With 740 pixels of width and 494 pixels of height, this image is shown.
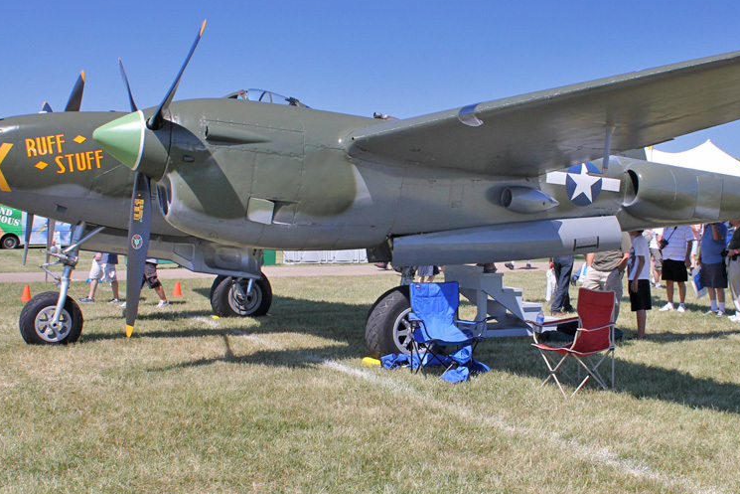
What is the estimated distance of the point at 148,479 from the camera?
4009 mm

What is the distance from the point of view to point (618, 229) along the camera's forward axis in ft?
25.9

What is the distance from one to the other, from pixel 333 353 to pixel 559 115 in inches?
155

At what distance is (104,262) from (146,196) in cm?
699

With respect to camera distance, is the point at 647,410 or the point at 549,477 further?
the point at 647,410

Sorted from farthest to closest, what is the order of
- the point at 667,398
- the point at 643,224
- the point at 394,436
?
the point at 643,224 > the point at 667,398 > the point at 394,436

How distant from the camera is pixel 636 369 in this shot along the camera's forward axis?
7096mm

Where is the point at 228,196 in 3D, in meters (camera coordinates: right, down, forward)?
(-1.42, -0.52, 6.54)

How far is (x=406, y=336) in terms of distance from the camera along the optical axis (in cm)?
729

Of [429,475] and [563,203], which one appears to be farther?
[563,203]

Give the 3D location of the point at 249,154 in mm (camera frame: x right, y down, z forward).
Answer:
(-1221, -950, 6558)

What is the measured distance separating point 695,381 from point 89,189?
24.2 feet

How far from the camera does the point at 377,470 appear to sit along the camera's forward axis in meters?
4.12

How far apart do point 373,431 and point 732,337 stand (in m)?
6.93

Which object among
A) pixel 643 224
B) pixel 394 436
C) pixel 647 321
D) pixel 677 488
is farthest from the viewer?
pixel 647 321

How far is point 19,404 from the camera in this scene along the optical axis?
5592 millimetres

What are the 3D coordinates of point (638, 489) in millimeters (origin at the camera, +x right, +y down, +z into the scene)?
(1639, 1478, 3813)

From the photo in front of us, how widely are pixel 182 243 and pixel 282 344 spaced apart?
2074 mm

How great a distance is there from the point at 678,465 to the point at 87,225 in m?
7.65

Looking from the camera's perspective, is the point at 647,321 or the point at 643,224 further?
the point at 647,321

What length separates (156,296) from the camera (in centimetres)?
1380

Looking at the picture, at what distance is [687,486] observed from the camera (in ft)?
12.7

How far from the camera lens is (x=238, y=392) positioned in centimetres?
596
